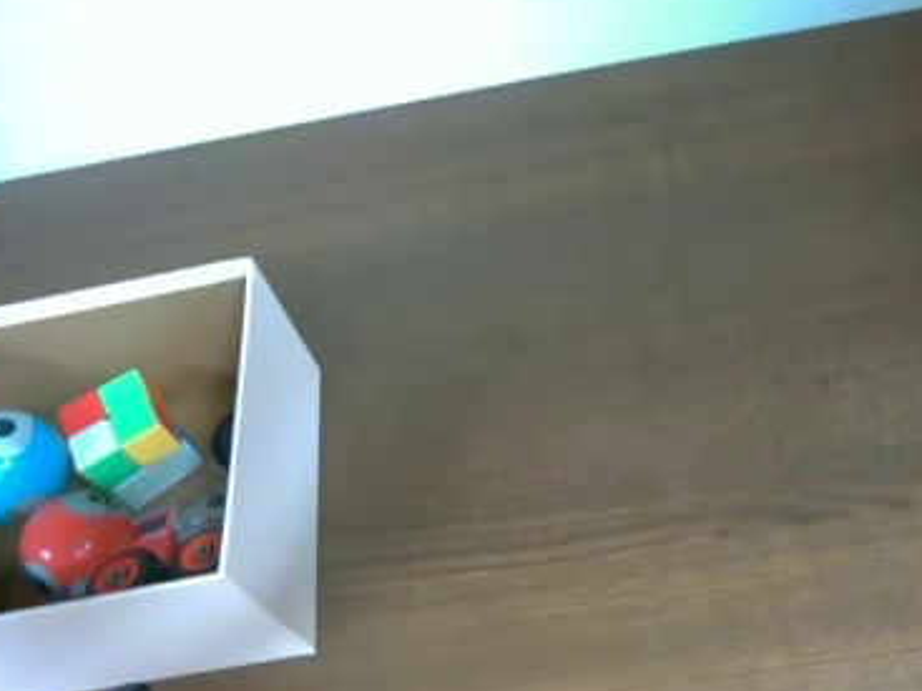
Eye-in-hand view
Q1. Based on this photo, what's the distance between the toy car at <96, 551> and the multicoloured cube at <134, 456>, in mm? No need to be exact. Reply in plain English.
A1. About 62 millimeters apart.

Q2. What gripper opening do I need for the multicoloured cube at <134, 456>, in mm? No need to be exact. Reply in plain English.
A2. The multicoloured cube at <134, 456>: about 52 millimeters.

